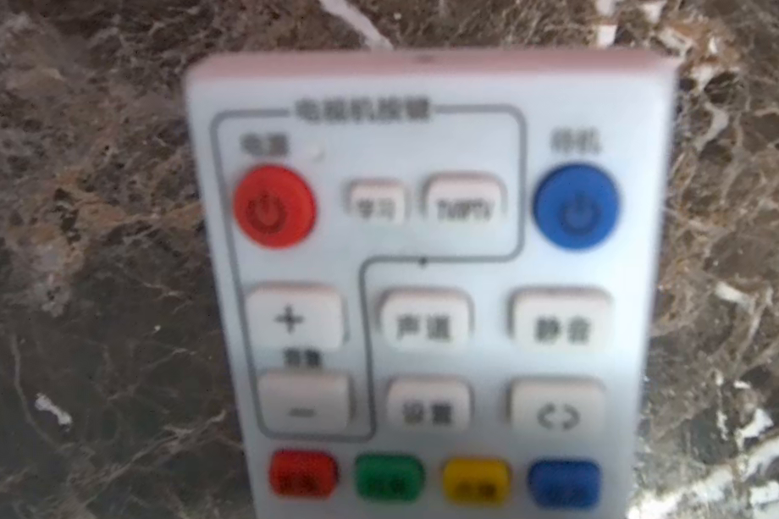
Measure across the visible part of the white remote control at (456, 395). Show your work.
True size ≈ 4.6 cm
Edges: (236, 395), (641, 395)
Apparent size = 641 - 236 = 405 px
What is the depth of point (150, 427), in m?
0.13
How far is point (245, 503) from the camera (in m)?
0.13
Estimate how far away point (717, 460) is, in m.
0.15
